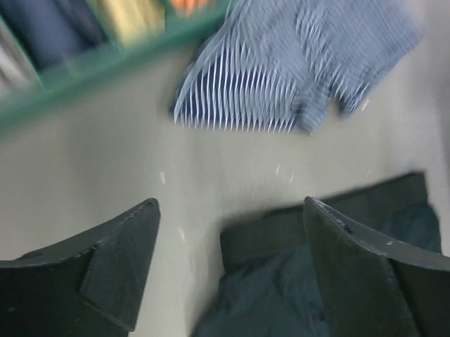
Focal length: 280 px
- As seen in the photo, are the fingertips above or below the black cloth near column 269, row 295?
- above
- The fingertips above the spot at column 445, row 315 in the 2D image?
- yes
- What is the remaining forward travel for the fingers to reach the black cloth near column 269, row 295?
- roughly 0.9 cm
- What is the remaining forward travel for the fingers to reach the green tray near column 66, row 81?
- roughly 8.5 cm
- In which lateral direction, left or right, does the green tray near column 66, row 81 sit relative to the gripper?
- left
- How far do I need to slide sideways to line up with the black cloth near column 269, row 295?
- 4.5 cm to the right
